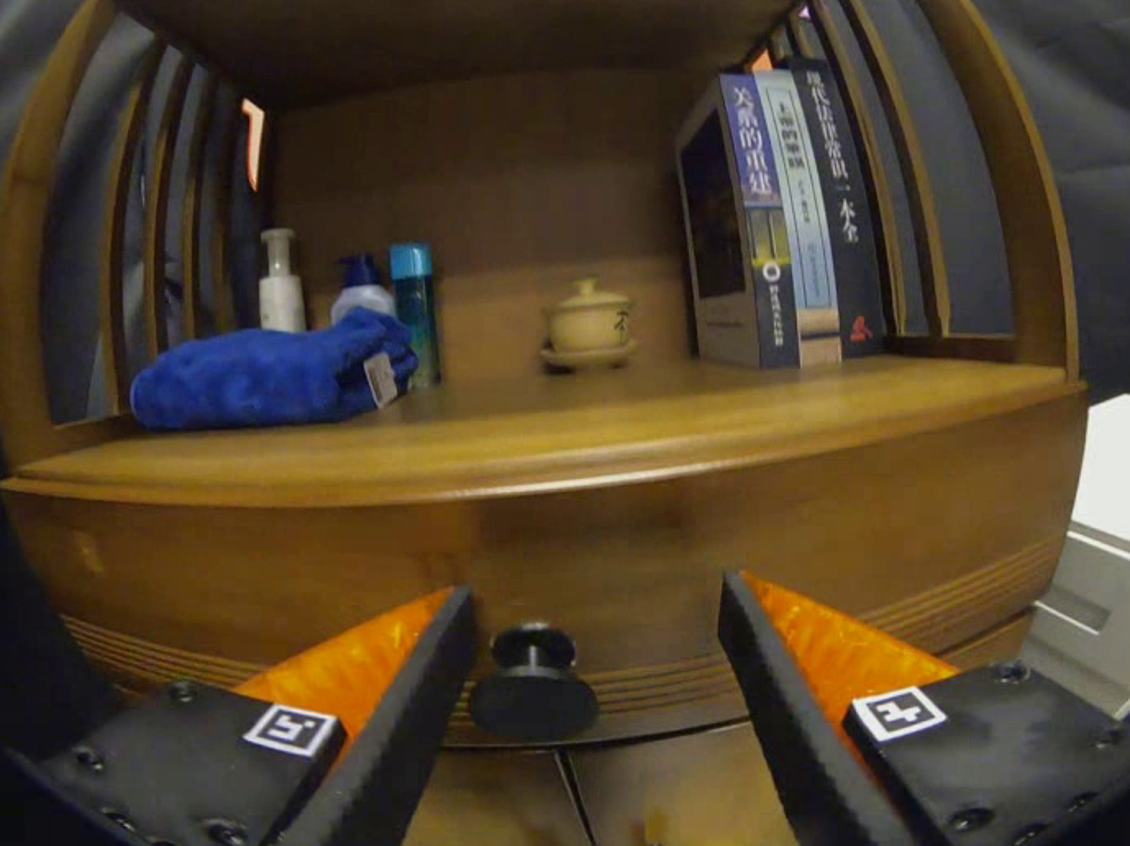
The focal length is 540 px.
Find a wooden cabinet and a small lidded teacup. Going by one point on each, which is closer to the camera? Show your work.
Wooden cabinet: pixel (543, 536), depth ≈ 16.3 cm
Small lidded teacup: pixel (587, 323), depth ≈ 48.0 cm
Compare the depths: 16.3 < 48.0
Answer: wooden cabinet
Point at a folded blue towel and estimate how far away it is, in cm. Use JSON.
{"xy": [273, 376], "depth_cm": 28.6}
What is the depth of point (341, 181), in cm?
53.6
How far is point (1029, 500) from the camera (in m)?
0.19
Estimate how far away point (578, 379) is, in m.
0.43
